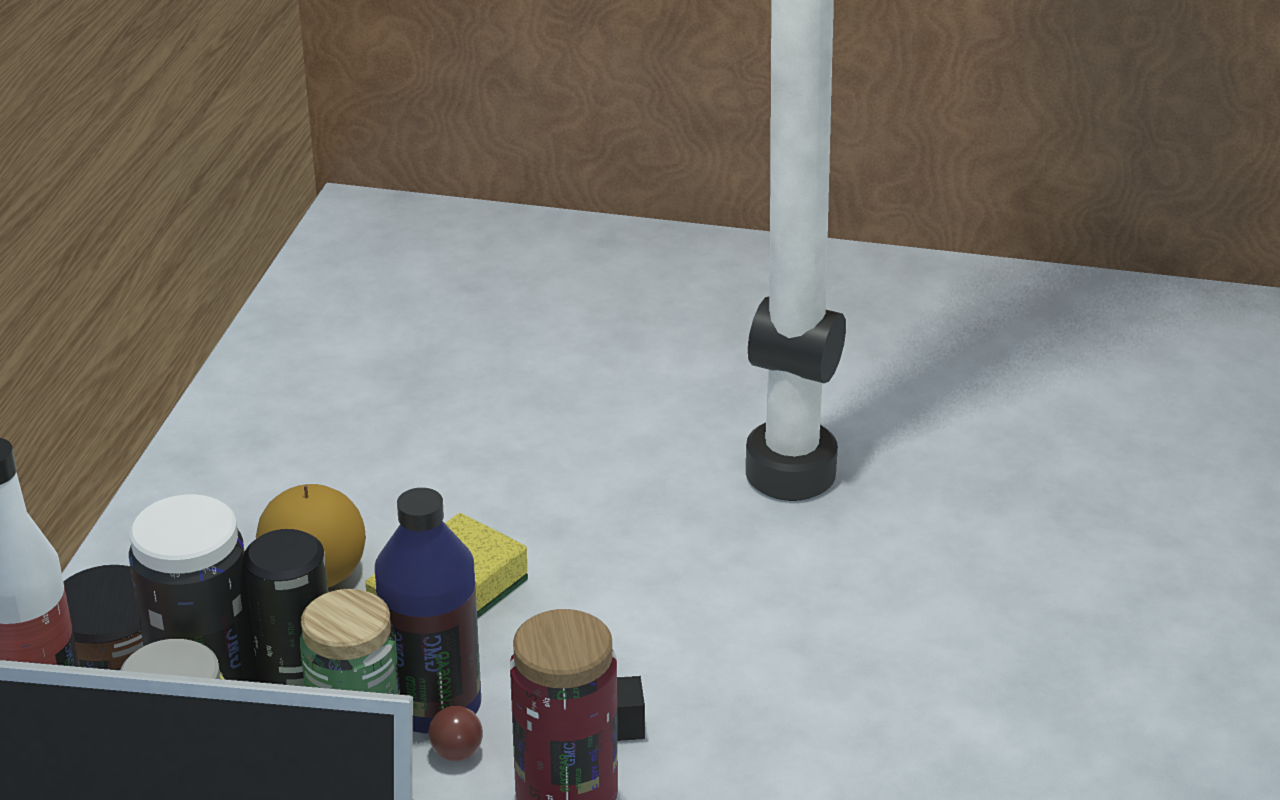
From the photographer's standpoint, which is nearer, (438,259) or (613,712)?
(613,712)

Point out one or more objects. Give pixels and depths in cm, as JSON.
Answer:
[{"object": "ball", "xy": [455, 733], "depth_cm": 147.8}]

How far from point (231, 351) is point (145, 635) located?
46.5 cm

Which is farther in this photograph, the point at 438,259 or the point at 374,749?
the point at 438,259

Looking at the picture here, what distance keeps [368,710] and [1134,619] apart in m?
0.629

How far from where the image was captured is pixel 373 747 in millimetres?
1259

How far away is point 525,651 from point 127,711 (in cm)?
24.9

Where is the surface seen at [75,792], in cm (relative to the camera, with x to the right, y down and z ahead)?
(-32.6, 22.7, 129.2)

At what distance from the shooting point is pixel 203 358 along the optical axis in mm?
3270

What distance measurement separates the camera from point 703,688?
61.40 inches

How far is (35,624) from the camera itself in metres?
1.447

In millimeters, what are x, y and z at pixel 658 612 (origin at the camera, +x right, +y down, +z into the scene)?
(13, 155, 1627)

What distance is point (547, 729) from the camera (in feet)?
4.576

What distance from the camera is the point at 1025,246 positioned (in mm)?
2024

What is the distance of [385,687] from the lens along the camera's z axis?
4.761 feet

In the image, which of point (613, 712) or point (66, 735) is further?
point (613, 712)

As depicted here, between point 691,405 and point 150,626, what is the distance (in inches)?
21.18

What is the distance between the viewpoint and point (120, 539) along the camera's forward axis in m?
1.696
